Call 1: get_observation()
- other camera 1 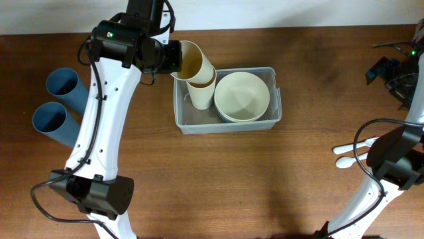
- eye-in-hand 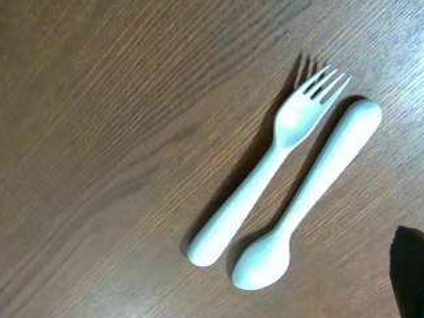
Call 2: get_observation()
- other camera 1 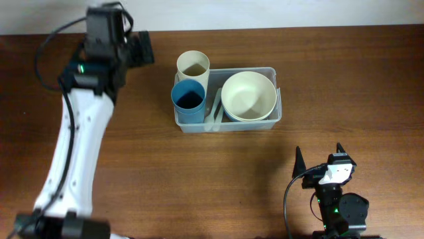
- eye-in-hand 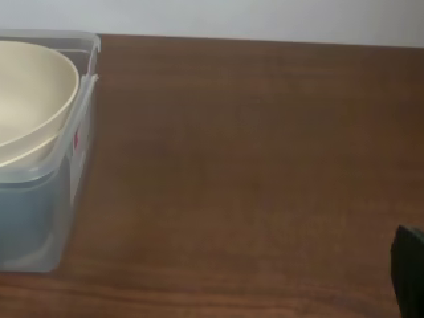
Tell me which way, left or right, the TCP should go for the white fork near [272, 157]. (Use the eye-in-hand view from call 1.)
The answer is right.

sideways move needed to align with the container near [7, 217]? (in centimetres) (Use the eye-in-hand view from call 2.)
For the container near [7, 217]: 8.9cm to the left.

